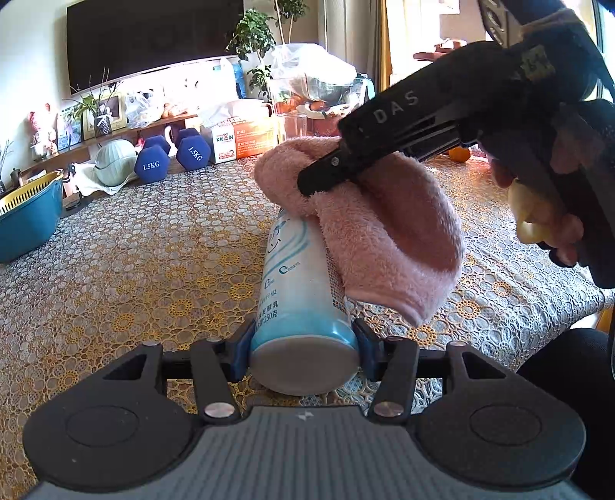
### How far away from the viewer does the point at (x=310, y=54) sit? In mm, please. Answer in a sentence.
The range from the camera to the point at (x=310, y=54) is 453mm.

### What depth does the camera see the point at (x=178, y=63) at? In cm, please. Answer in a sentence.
The point at (x=178, y=63) lies at roughly 138.1cm from the camera.

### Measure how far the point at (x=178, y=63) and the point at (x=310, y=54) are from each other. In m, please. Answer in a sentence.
The real-world distance between the point at (x=178, y=63) and the point at (x=310, y=54) is approximately 1.473m.

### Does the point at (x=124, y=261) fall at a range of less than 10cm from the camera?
Nope.

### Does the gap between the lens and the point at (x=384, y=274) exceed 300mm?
Nope.

